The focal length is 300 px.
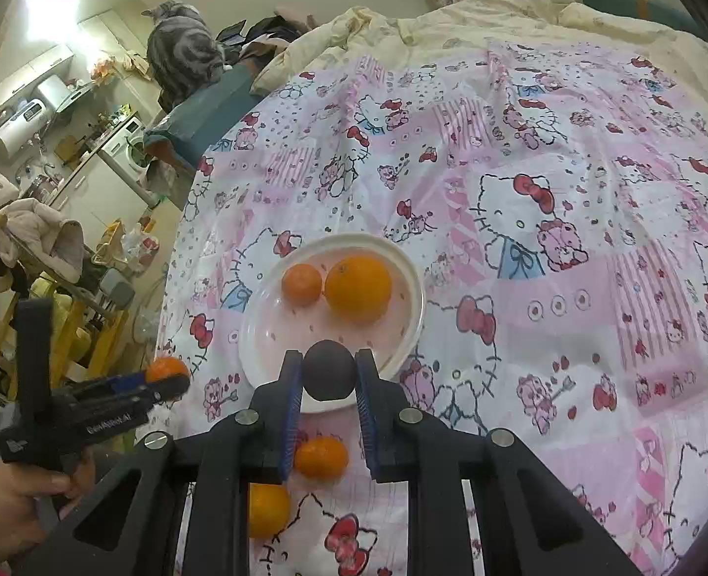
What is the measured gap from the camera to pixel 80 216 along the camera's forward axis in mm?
1559

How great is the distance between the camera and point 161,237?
1797 millimetres

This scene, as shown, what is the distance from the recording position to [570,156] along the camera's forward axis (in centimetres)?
26.8

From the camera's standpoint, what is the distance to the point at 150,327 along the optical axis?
1151mm

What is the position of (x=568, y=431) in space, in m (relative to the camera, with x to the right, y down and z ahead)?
(0.162, 0.106, 0.165)

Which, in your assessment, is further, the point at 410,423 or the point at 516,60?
the point at 516,60

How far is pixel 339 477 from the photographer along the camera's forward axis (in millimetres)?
217

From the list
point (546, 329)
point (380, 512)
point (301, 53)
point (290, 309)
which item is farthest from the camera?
point (301, 53)

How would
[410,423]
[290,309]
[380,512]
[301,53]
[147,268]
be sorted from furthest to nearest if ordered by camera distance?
[147,268] → [301,53] → [290,309] → [380,512] → [410,423]

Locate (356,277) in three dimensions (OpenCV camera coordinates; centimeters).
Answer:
(0.2, -0.9, 26.7)

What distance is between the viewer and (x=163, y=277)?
1486 mm

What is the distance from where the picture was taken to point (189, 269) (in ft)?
1.574

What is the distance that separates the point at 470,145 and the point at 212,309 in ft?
1.339

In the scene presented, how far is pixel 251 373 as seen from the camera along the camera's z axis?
28.1 centimetres

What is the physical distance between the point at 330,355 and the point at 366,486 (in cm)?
16.3

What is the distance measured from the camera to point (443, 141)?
0.355 meters

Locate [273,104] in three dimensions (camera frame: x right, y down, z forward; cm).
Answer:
(-16.6, -39.6, 55.1)

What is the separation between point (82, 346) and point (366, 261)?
1.850 meters

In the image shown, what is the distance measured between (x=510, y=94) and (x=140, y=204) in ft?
9.248

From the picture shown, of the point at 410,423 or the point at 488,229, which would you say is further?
the point at 488,229

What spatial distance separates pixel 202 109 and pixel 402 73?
45.7cm

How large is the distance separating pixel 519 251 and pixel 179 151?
0.579 meters

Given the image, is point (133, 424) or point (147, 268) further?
point (147, 268)
